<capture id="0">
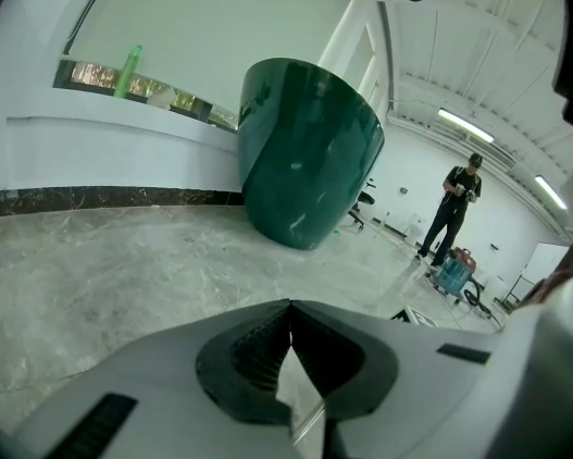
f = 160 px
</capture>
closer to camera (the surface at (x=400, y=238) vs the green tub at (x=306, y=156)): the green tub at (x=306, y=156)
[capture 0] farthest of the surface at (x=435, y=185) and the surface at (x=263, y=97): the surface at (x=435, y=185)
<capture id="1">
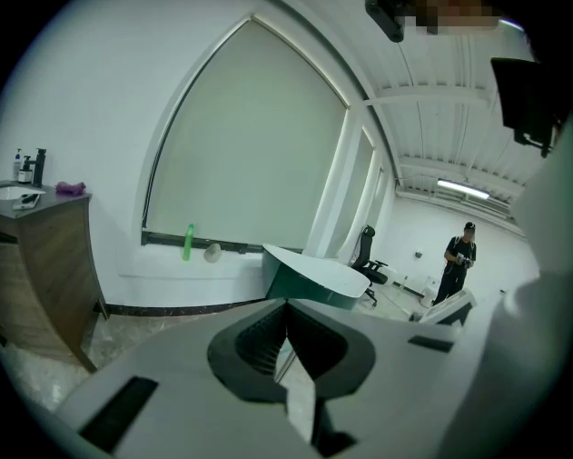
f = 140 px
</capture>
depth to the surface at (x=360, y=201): 220.2 cm
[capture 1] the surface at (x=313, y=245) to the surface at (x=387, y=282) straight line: 320.4 cm
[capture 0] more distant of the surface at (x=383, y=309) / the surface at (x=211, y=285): the surface at (x=383, y=309)
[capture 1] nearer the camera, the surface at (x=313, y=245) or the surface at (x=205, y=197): the surface at (x=205, y=197)
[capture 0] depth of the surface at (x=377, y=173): 354.4 cm
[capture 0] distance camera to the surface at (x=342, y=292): 67.1 cm
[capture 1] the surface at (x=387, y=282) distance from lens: 315.5 cm
